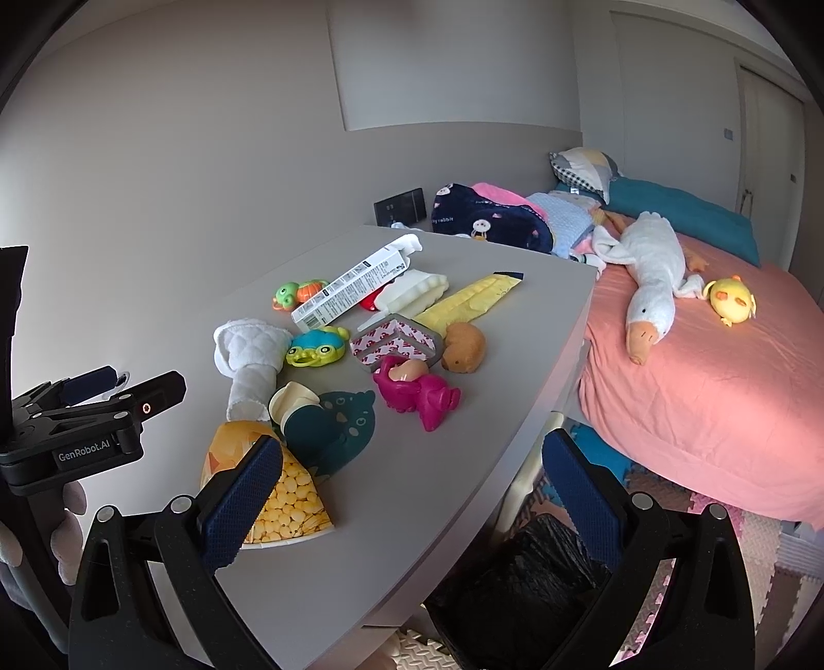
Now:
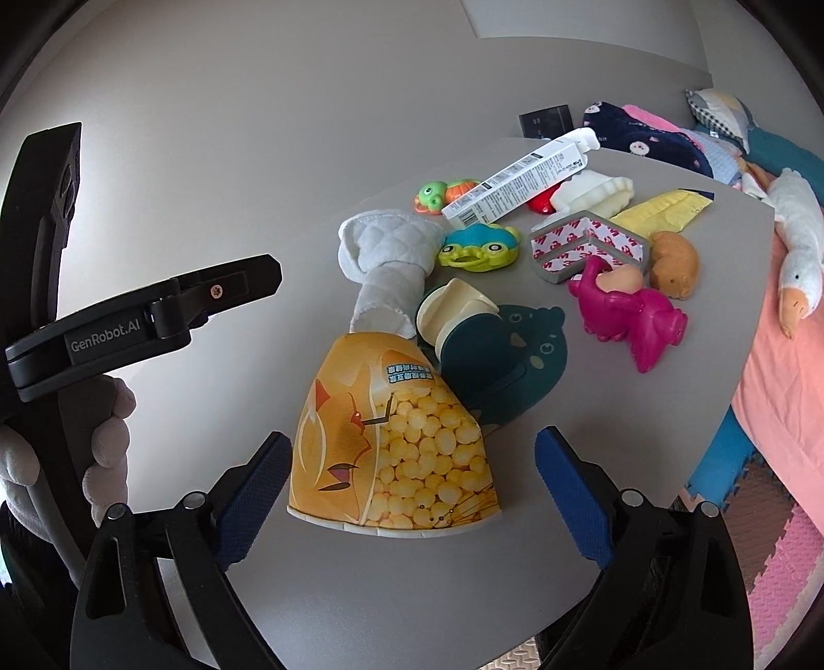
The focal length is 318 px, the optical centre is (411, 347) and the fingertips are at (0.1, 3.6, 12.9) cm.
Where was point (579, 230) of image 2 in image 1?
[390, 329]
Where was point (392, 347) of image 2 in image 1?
[254, 429]
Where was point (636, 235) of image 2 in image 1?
[430, 330]
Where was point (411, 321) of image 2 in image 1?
[267, 409]
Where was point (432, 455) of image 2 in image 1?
[284, 493]
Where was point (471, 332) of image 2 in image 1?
[300, 419]
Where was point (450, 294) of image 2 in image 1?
[287, 393]
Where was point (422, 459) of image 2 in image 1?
[278, 496]
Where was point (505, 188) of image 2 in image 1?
[339, 295]
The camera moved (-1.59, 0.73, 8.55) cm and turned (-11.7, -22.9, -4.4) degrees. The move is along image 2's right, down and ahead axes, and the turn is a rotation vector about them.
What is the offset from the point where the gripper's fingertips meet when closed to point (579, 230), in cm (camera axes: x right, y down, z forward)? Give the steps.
Match in image 1: (390, 329)
Lens distortion: too large to triangulate
Depth: about 18.4 cm
Right of the camera: about 11.4 cm
Down from the camera: about -8.0 cm
Offset = (right, down, depth) - fingertips = (11.4, -8.0, 18.4) - (0.1, 3.6, 12.9) = (11.3, -11.6, 5.5) cm
Between the fingers? no
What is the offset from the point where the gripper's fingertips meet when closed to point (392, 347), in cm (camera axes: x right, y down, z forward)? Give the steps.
Match in image 1: (254, 429)
Lens distortion: too large to triangulate
Depth: about 13.2 cm
Right of the camera = (x - centre x) * depth / focal length = (392 - 411) * 13.2 / 318 = -0.8 cm
Down from the camera = (y - centre y) * depth / focal length = (347 - 347) * 13.2 / 318 = 0.0 cm
Offset = (right, down, depth) - fingertips = (-0.8, 0.0, 13.2) - (0.1, 3.6, 12.9) = (-0.9, -3.6, 0.3) cm
Between the fingers? no
